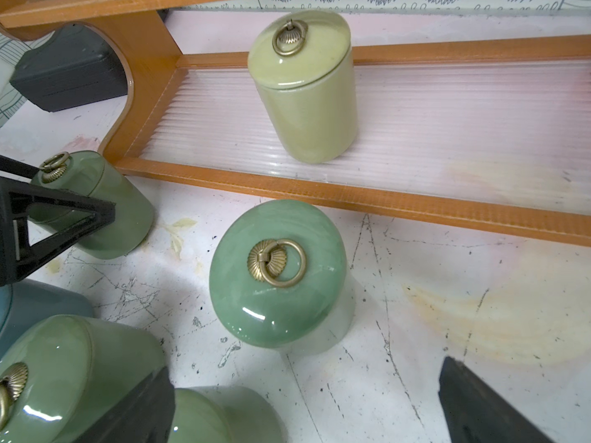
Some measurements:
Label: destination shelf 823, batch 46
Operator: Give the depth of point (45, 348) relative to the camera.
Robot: About 17 centimetres.
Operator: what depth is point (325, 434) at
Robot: About 19 centimetres.
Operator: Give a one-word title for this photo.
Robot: Canisters
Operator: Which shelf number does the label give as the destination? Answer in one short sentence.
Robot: The label gives shelf 823 as the destination.
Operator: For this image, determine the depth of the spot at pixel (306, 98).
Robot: About 20 centimetres.
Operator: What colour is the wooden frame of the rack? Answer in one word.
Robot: Brown
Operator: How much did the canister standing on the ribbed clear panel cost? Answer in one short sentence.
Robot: The photo can't tell us what it cost.
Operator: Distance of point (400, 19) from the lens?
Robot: About 35 centimetres.
